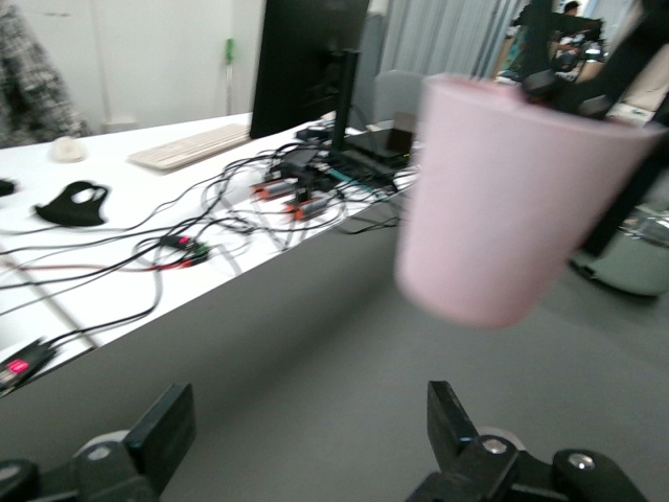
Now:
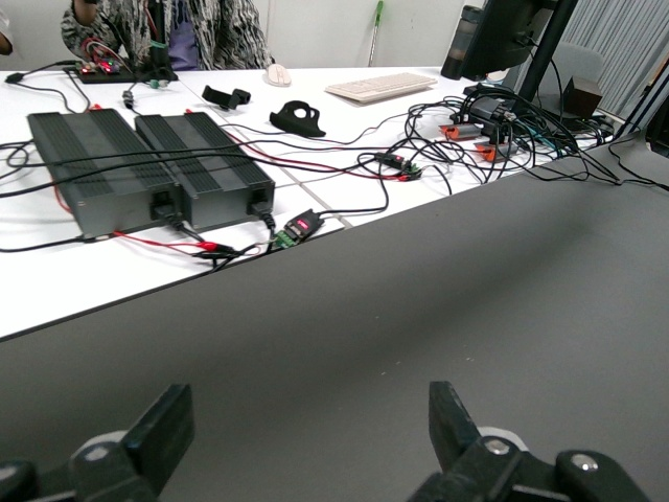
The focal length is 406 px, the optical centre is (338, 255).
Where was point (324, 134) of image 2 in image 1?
[104, 221]
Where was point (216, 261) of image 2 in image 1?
out of view
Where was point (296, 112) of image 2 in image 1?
[77, 196]
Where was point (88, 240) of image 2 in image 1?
out of view
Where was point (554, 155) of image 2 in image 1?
[371, 199]
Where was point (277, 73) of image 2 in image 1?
[65, 148]
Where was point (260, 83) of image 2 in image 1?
[43, 162]
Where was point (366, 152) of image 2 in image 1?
[149, 237]
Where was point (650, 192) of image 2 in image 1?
hidden
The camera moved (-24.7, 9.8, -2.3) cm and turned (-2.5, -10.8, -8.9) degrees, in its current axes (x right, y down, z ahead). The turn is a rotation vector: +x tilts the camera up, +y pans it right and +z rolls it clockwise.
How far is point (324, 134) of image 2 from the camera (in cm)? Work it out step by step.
Match in image 1: (104, 221)
Lens distortion: small
Corrected for the turn = (104, 221) rotated by (2.5, 10.8, 8.9) degrees = (204, 179)
Disparity in x = 204 - 324 = -120 px
Pixels from centre = 204 - 338 = -134 px
Depth = (focal length · move right - pixels from centre · move ahead) / disparity = (406 · (-24.7) - (-134) · (-2.3)) / (-120) = (-10028.2 - 308.2) / (-120) = -10336.4 / (-120) = 86.1 cm
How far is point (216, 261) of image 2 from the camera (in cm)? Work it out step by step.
Match in image 1: out of view, so can't triangulate
Estimated depth ≈ 49.3 cm
